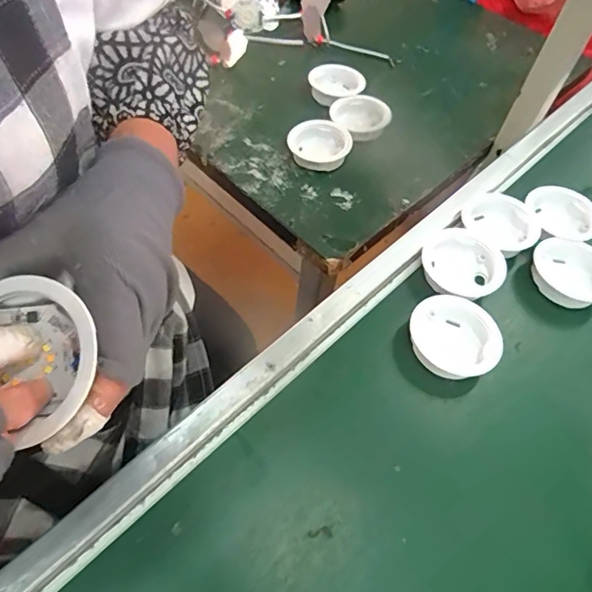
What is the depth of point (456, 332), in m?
0.382
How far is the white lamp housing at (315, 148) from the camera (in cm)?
55.4
